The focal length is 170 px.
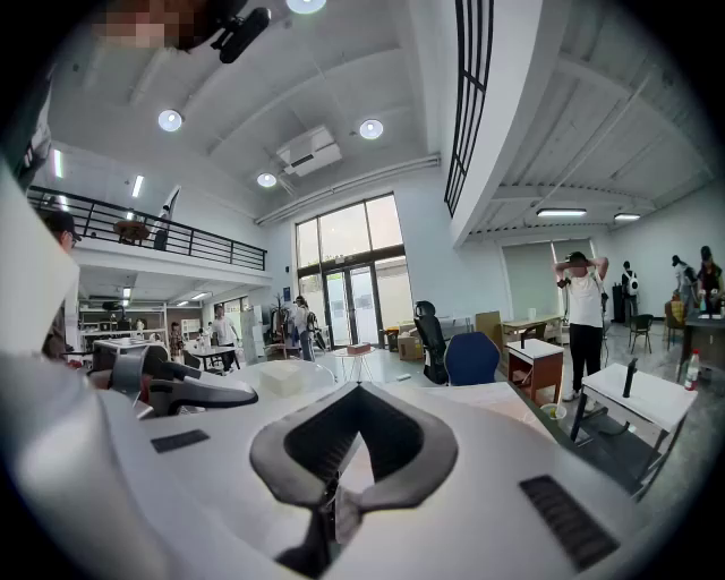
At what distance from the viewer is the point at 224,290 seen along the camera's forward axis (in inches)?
200.25

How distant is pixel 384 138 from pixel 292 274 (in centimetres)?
457.4

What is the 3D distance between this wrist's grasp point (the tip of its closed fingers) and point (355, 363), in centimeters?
352.3

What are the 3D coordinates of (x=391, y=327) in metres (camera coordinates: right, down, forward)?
(0.661, 0.771, 4.006)

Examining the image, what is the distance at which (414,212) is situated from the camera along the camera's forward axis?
400.2cm

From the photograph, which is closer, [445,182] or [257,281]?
[445,182]

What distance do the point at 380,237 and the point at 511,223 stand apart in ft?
10.620

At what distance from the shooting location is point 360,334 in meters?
4.582

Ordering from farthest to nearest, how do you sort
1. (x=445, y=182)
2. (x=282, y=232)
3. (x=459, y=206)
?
(x=282, y=232) → (x=445, y=182) → (x=459, y=206)

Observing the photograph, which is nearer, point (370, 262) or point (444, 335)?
point (444, 335)

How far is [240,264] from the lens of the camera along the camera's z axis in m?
4.365

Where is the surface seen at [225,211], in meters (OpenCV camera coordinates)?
(-3.965, -2.438, 3.848)

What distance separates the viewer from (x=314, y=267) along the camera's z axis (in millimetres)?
5005

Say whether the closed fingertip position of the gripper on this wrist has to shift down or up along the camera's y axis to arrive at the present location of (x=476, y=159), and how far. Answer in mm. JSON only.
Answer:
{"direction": "up", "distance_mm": 1681}

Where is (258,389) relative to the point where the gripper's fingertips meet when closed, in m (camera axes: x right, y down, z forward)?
(-0.130, 0.069, 0.081)

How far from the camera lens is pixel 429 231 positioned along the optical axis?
386.1cm

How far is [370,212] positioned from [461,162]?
283.4cm

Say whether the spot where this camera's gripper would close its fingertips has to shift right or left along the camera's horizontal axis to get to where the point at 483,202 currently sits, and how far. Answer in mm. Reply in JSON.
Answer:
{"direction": "right", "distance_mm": 1595}

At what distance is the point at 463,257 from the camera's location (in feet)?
11.762

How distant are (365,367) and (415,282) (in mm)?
2215

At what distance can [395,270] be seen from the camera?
4379 mm

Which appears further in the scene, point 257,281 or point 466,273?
point 257,281

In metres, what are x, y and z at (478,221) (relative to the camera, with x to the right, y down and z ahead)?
(2.337, -1.513, 2.938)

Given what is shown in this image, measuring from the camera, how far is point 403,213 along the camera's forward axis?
409.4 centimetres

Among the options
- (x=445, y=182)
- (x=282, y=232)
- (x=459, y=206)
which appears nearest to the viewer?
(x=459, y=206)

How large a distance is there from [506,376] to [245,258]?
646.7 centimetres

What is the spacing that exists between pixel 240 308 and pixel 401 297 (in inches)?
219.61
